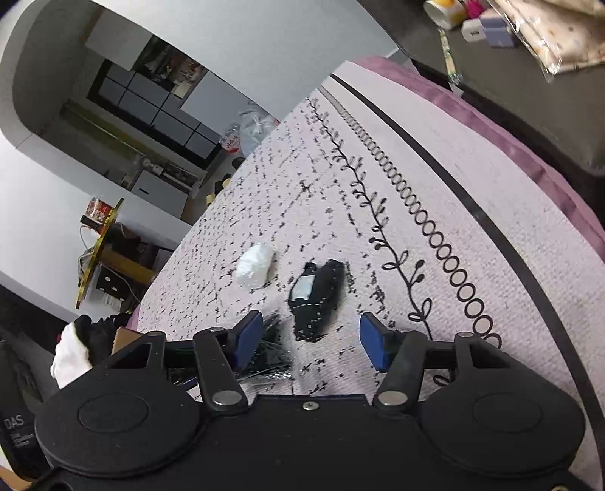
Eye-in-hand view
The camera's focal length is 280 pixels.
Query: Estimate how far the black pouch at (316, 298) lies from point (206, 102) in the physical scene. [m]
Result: 2.670 meters
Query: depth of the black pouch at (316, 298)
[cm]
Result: 20.4 centimeters
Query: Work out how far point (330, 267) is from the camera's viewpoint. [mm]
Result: 214 millimeters
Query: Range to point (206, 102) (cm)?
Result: 225.4 centimeters
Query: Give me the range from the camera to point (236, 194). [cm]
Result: 48.6 centimeters
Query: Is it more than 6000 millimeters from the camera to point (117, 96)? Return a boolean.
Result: false
